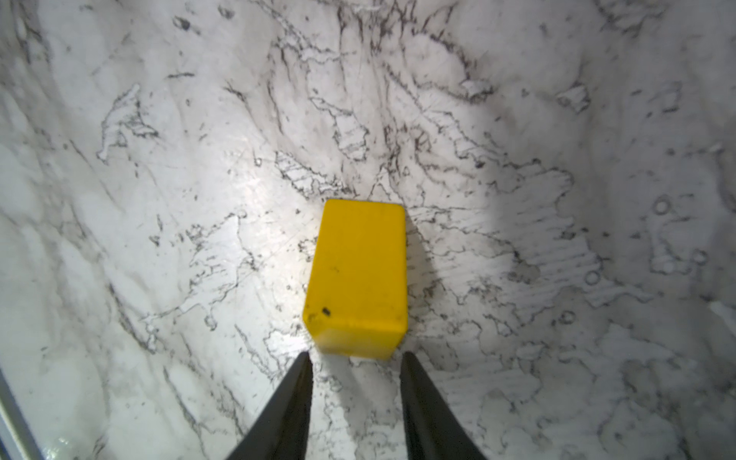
offset from gripper axis to the yellow block at (357,279) - right 0.001 meters, then up 0.039 meters
